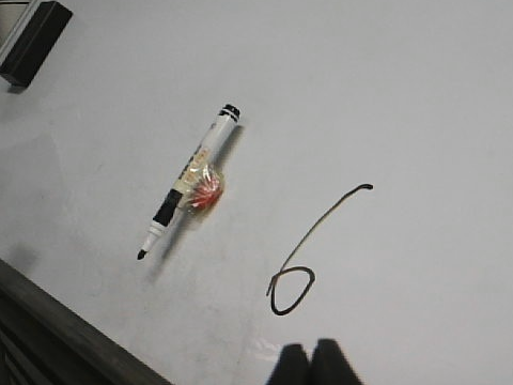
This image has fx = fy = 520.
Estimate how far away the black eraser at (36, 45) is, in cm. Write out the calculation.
Actual size ≈ 4.8 cm
Opposite edges: (20, 35), (48, 52)
Size in the image = √((48 - 20)² + (52 - 35)²) = 33 px
Depth = focal length × actual size / size in the image = 520 × 4.8 / 33 = 75.6 cm
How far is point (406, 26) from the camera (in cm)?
37.2
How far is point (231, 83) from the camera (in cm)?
46.2
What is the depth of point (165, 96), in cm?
51.4
